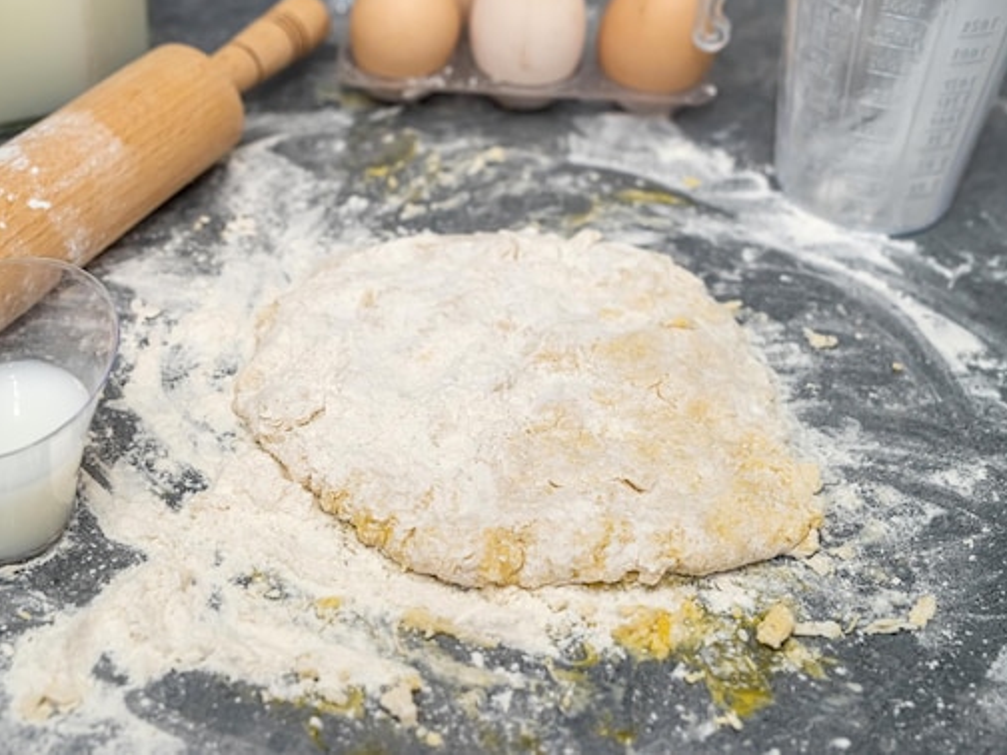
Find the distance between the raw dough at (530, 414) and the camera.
around 66.7 cm
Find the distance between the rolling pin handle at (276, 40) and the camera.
around 81.1 cm
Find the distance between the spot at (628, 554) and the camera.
around 63.4 cm
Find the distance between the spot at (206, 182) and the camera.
around 78.1 cm
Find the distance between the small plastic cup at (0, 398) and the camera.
around 64.4 cm
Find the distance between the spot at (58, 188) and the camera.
around 71.2 cm
